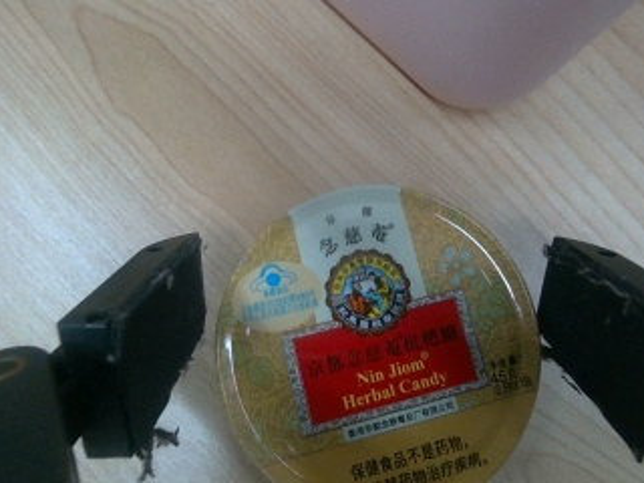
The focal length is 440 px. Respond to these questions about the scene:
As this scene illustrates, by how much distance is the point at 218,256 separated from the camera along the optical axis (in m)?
0.116

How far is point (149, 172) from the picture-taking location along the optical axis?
0.119 m

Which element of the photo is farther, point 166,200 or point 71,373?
point 166,200

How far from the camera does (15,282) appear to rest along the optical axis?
11.3 cm

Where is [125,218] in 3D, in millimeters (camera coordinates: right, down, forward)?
(-52, -6, 117)

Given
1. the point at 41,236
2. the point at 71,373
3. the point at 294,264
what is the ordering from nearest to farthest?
the point at 71,373
the point at 294,264
the point at 41,236

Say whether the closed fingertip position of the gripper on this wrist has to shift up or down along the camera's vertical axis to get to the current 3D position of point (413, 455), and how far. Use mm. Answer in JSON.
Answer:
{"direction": "down", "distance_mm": 38}

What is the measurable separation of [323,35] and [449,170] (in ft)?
0.177

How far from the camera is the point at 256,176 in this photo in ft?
0.395

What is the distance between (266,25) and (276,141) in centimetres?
3.6

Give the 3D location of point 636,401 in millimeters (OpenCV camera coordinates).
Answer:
(50, 25, 68)

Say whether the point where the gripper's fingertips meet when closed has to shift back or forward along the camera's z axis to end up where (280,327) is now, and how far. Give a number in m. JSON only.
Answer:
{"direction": "back", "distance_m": 0.020}

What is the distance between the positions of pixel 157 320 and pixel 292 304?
29mm

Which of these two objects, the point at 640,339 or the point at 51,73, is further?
the point at 51,73

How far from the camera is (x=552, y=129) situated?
126 mm

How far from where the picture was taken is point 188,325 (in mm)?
86

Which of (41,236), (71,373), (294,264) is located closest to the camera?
(71,373)

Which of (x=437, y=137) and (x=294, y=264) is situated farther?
(x=437, y=137)

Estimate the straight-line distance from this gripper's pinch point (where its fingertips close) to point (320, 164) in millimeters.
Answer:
31

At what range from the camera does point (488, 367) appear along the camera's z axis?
9.3cm

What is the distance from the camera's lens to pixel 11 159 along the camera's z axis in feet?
0.387

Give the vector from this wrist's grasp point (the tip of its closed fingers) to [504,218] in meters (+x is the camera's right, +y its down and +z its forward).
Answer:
(0.041, -0.013, 0.009)

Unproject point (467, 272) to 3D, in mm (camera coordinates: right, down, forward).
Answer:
(32, 7, 96)

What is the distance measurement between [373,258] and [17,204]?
3.76 inches

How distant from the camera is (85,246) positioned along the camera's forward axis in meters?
0.115

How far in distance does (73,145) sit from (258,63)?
2.20 inches

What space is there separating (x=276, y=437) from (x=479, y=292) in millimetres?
53
